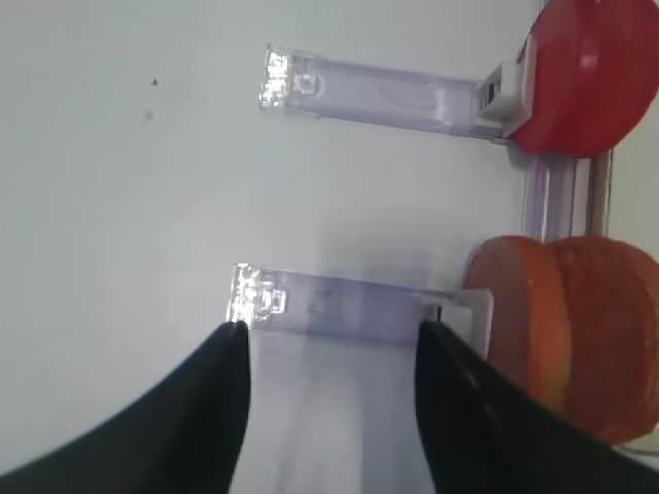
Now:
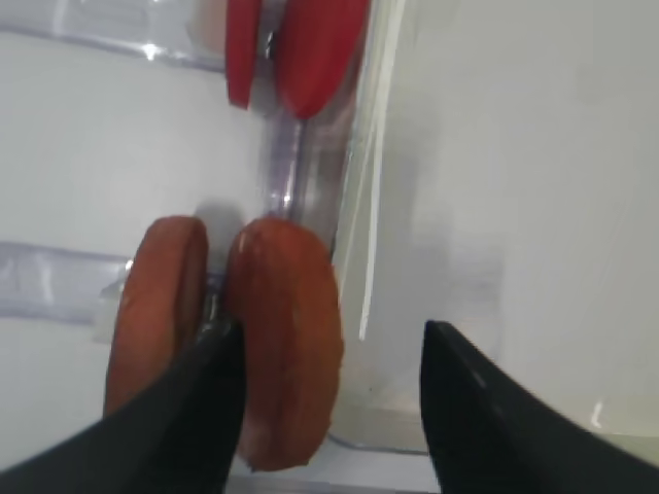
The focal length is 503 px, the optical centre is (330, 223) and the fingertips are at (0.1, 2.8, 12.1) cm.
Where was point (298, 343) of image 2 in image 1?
[655, 311]
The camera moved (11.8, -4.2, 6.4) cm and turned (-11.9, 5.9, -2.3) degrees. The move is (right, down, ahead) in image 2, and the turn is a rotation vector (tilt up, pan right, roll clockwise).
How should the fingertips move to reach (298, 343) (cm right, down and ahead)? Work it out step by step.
Same point in image 1: (655, 311)
Lens distortion: small
Corrected for the turn = (655, 311) rotated by (11.9, -5.9, 2.3) degrees = (580, 215)
Shift in x = 580 - 298 = 282 px
Pixels from centre = 580 - 330 = 250 px
Depth = (focal length × move right - pixels from centre × move ahead) / shift = (503 × 11.8 - 250 × 6.4) / 282 = (5935.4 - 1600) / 282 = 4335.4 / 282 = 15.4 cm
Right of the camera = (x - centre x) × depth / focal length = (298 - 330) × 15.4 / 503 = -1.0 cm
Down from the camera = (y - centre y) × depth / focal length = (343 - 223) × 15.4 / 503 = 3.7 cm
From the fingertips = (right, down, depth) - fingertips = (-1.0, 3.7, 15.4) - (0.1, 2.8, 12.1) = (-1.1, 0.9, 3.3) cm
Between the fingers? no
